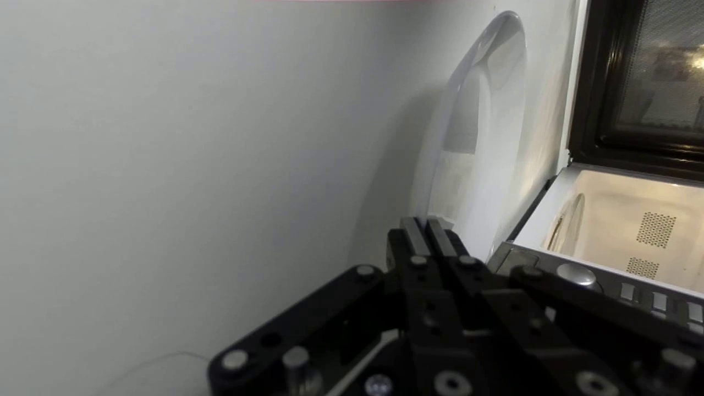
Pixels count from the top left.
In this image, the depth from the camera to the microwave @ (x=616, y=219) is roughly 25.2 in.
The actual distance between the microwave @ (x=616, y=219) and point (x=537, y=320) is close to 27.0 in.
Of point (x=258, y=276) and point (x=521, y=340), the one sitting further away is point (x=258, y=276).
